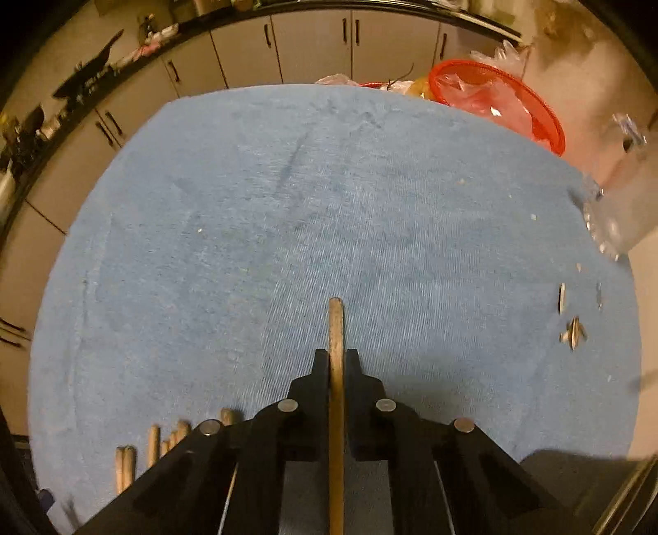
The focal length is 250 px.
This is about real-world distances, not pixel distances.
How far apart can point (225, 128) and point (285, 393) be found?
25.4 centimetres

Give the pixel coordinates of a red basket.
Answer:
(501, 103)

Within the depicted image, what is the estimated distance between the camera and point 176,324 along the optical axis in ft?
0.457

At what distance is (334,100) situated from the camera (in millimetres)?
216

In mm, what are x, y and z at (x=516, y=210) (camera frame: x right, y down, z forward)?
(155, -68, 164)

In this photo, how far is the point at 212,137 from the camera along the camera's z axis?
20.3 centimetres

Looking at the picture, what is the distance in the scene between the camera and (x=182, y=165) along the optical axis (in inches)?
7.52

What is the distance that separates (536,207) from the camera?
16.6 centimetres

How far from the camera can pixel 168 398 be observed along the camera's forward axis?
0.403 feet

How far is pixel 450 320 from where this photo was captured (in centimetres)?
13.6

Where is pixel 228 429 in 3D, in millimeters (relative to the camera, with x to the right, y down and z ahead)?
(-37, 49, 74)

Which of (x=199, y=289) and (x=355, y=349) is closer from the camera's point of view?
(x=355, y=349)

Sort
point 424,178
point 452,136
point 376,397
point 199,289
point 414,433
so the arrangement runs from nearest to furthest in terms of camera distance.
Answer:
point 414,433
point 376,397
point 199,289
point 424,178
point 452,136

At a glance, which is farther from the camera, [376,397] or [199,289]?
[199,289]

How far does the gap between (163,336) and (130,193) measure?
17.2cm

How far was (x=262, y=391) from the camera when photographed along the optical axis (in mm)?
126

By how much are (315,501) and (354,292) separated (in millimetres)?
124

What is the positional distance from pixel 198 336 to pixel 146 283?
0.066m
